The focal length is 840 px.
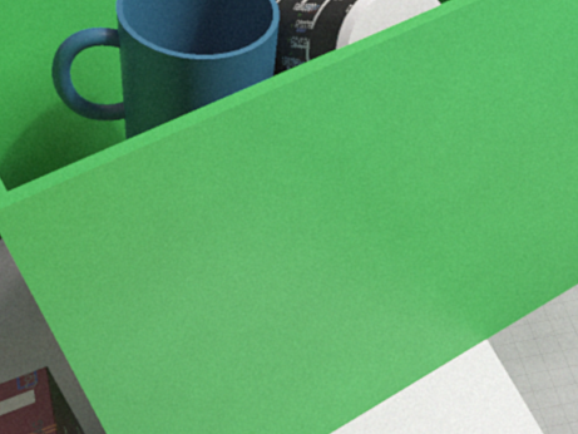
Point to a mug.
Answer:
(184,25)

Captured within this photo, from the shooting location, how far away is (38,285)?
1.064 ft

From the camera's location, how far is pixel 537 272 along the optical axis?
489 millimetres

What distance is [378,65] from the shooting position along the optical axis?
352 millimetres

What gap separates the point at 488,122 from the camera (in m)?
0.403

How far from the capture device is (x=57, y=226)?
316 mm

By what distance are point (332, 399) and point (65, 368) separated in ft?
0.624

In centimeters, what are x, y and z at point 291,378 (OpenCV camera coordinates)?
(0.1, 8.2, 42.6)

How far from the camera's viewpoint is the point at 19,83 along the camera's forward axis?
0.545 m

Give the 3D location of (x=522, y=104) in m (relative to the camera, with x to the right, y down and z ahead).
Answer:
(0.115, -0.056, 0.409)

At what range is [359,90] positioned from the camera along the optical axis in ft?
1.161

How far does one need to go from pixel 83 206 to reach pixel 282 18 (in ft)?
0.685

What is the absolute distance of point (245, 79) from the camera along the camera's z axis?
44.5 cm
